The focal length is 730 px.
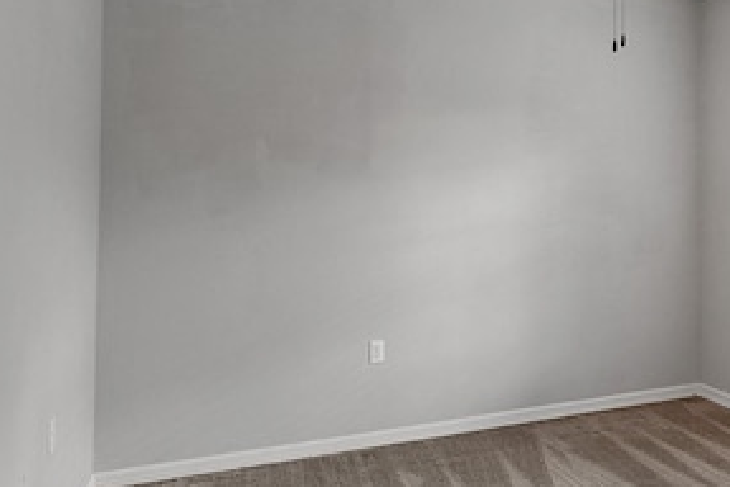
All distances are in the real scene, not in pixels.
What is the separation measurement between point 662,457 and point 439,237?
64.5 inches

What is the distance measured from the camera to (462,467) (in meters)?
3.57

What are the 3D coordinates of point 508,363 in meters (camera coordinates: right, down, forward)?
(0.84, 0.69, 4.13)

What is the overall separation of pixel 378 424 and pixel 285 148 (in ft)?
4.97

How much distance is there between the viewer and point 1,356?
226 cm

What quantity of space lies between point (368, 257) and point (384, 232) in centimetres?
15

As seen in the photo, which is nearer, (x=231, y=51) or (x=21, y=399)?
(x=21, y=399)

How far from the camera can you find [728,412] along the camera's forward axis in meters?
4.05

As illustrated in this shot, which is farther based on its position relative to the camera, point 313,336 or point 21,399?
point 313,336

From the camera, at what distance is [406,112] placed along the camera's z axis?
3.93 metres

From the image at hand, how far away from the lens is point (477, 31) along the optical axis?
400 cm

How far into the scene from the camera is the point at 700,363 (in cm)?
441

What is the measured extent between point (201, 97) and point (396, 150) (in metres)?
0.97

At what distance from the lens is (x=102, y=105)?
3634mm

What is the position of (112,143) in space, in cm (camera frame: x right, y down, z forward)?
(-109, -47, 365)

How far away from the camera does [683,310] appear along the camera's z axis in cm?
438

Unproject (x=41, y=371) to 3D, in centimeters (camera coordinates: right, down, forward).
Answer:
(-100, 41, 273)

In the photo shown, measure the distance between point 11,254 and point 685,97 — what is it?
3728mm

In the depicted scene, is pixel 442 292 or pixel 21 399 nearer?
pixel 21 399

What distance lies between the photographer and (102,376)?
371cm

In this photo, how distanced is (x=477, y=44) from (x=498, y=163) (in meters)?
0.68
